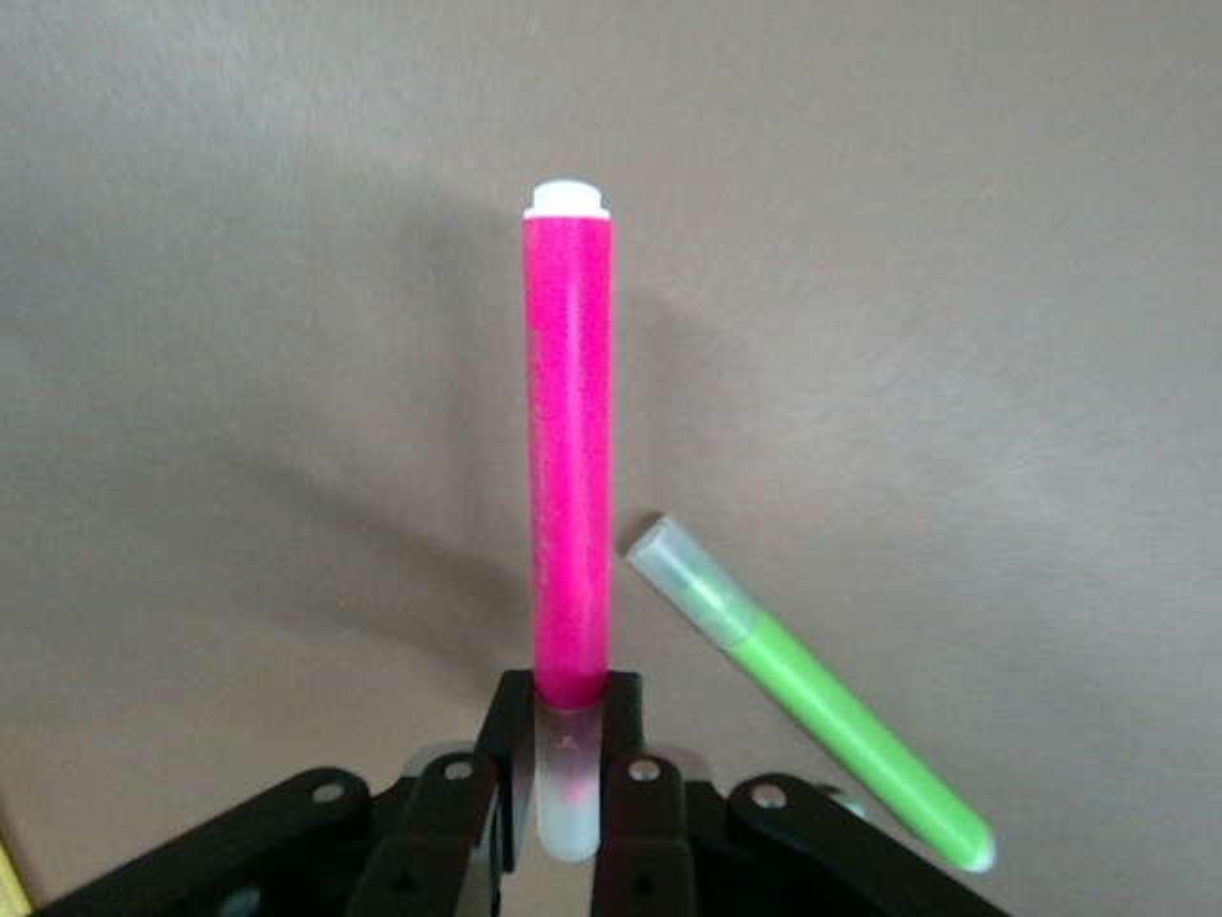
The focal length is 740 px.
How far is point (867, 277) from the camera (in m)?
0.182
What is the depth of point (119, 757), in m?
0.199
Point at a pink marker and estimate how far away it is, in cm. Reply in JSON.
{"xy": [566, 228], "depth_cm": 11.9}
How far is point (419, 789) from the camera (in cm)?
11.4
